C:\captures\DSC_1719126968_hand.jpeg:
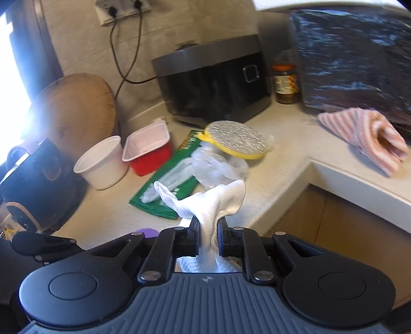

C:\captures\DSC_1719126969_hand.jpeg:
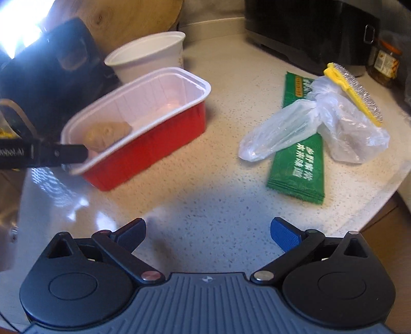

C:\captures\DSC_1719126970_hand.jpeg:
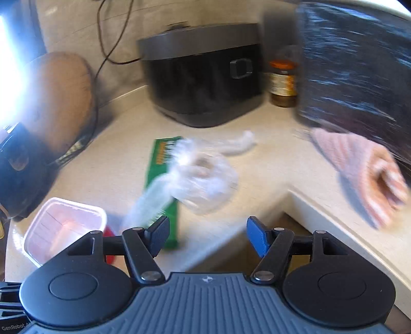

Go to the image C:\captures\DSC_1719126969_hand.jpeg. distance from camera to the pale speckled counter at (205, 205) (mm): 177
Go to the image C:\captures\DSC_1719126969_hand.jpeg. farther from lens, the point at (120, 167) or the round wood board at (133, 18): round wood board at (133, 18)
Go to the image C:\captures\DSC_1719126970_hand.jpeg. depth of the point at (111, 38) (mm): 458
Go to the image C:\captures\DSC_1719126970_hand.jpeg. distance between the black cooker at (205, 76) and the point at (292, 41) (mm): 350
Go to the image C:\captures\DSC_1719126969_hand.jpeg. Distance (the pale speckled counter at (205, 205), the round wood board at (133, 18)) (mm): 413
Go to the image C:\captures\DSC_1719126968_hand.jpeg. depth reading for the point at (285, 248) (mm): 72
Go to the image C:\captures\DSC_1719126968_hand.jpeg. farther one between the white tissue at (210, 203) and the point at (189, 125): point at (189, 125)
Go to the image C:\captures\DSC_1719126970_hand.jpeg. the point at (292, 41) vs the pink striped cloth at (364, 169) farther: point at (292, 41)
